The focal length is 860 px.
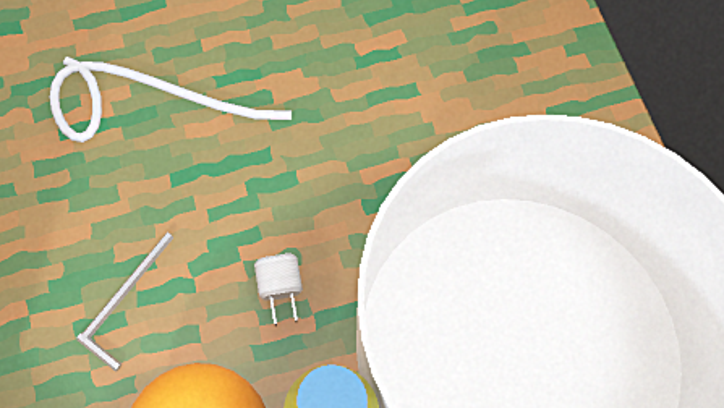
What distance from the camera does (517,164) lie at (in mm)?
512

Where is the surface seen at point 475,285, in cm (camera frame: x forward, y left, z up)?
(54.3, -6.9, -5.0)

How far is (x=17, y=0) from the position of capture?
0.61 metres

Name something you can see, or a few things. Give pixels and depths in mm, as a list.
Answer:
- pot [577, 334]: 535 mm
- hex key [115, 301]: 528 mm

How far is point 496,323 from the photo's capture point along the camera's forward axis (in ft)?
1.76

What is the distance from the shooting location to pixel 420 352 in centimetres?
52.7

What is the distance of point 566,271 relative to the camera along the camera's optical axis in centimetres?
54.8

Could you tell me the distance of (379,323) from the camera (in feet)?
1.75

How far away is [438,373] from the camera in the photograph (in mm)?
523

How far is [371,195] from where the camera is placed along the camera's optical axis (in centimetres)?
56.5

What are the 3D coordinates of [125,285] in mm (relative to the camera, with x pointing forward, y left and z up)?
(531, 148, -51)
